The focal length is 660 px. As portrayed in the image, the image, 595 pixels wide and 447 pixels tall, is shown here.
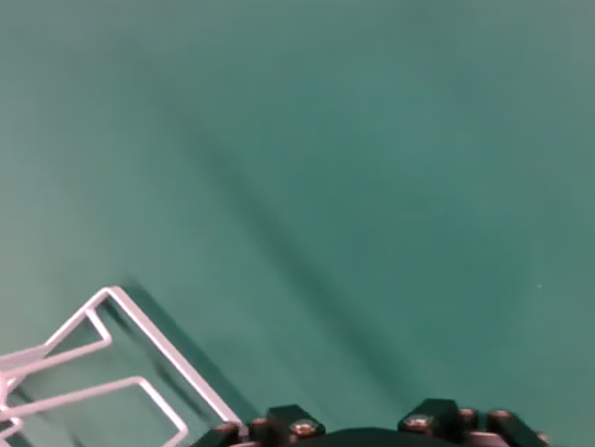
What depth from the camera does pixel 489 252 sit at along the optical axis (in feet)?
1.308

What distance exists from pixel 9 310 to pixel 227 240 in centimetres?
15.6

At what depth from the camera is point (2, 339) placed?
46.3cm

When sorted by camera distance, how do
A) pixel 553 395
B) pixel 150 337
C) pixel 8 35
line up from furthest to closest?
1. pixel 8 35
2. pixel 150 337
3. pixel 553 395

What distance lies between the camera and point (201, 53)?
0.438 meters

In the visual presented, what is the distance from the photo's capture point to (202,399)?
1.428ft

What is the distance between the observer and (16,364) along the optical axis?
45.3 centimetres

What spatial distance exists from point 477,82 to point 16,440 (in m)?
0.383

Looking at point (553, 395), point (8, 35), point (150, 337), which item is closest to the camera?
point (553, 395)

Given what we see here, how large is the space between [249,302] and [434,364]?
125 millimetres

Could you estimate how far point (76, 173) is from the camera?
17.86 inches

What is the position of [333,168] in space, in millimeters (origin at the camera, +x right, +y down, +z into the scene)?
(23, -35, 419)

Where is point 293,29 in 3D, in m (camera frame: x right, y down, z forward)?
(-0.002, -0.123, 0.427)

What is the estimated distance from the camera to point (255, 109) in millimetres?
430

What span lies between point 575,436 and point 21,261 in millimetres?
376

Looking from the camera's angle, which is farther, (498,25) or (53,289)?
(53,289)

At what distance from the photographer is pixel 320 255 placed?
0.420 m

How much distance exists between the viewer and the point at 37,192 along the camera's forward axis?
1.506 feet

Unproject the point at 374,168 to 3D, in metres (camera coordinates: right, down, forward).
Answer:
(0.049, -0.035, 0.414)

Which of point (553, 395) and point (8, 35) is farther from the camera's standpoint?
point (8, 35)

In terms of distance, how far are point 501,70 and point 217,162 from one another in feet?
0.620

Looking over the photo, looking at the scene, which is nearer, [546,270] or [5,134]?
[546,270]

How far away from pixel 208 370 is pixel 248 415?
0.127ft
